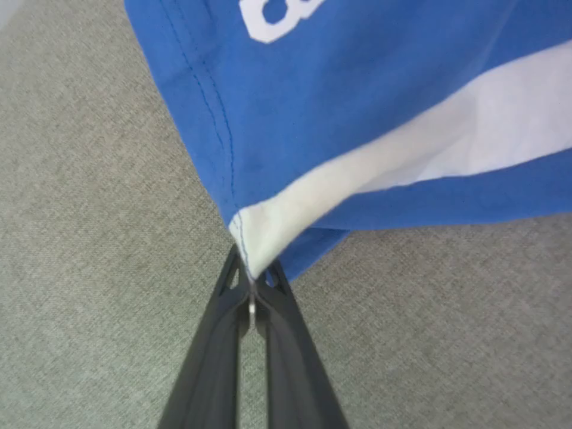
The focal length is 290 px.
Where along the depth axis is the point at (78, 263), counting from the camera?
13.2 cm

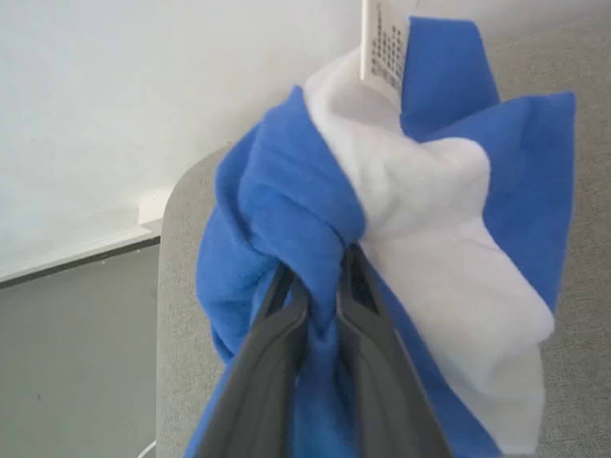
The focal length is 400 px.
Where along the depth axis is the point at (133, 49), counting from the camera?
42.1 cm

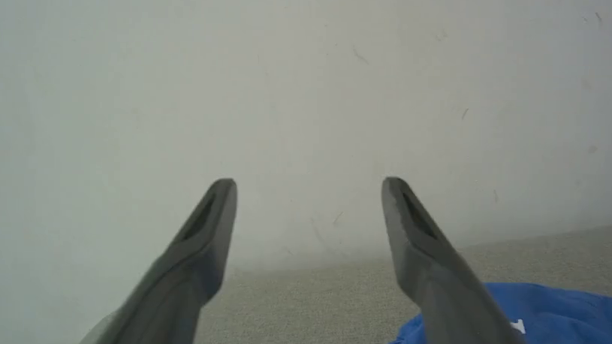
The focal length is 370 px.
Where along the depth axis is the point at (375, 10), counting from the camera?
40.6 cm

